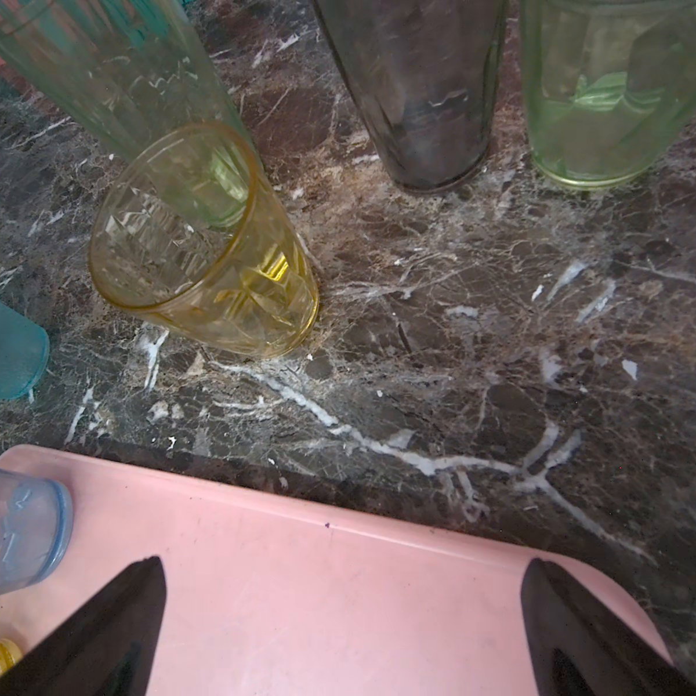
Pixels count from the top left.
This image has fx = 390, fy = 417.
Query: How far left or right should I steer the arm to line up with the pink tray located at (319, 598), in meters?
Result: 0.008 m to the left.
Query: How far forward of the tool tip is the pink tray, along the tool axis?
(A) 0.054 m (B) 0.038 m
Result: A
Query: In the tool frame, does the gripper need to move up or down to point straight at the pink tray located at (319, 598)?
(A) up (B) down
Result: B
